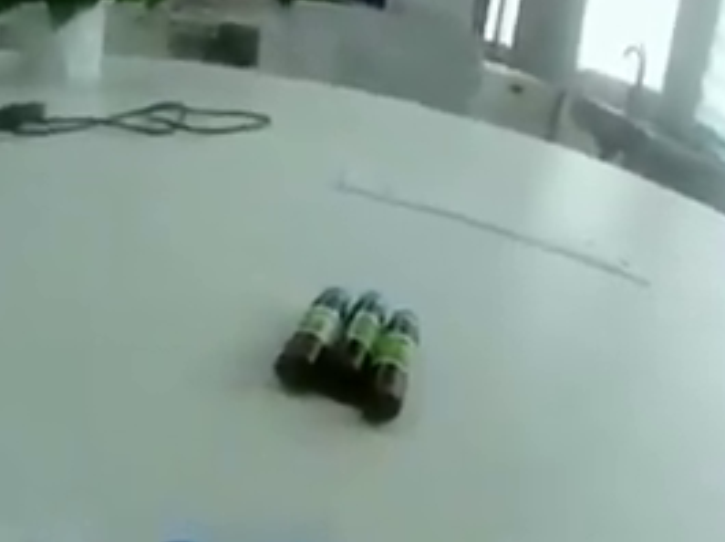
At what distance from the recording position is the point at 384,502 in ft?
0.618

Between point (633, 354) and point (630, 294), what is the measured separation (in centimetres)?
11.0

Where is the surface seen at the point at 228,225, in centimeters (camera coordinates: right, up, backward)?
(-8.6, 3.0, -36.7)

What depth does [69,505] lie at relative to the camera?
150 mm

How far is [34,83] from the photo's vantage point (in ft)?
2.337

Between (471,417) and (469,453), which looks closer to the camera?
(469,453)

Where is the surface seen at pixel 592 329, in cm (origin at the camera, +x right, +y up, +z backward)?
(15.3, -3.3, -35.6)

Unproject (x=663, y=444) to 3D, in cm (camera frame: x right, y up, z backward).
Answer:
(16.3, -8.0, -26.3)

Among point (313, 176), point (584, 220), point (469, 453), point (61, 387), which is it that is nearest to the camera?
point (61, 387)

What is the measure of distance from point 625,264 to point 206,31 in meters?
3.432

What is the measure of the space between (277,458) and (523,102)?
2.699 m

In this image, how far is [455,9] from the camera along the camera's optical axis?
4573 mm

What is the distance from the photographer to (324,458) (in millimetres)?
201

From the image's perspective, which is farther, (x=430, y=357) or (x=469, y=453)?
(x=430, y=357)

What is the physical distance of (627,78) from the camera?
2.495 m

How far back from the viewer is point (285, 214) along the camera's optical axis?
403 millimetres

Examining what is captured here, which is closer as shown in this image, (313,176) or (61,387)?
(61,387)

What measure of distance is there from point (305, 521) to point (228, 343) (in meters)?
0.101

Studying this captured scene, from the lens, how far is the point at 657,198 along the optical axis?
0.871 meters

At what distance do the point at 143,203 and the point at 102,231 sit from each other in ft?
0.174

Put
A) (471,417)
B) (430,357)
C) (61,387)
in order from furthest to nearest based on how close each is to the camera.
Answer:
(430,357) > (471,417) > (61,387)

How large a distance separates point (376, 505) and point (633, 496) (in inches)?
4.90

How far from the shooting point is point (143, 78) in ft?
2.726
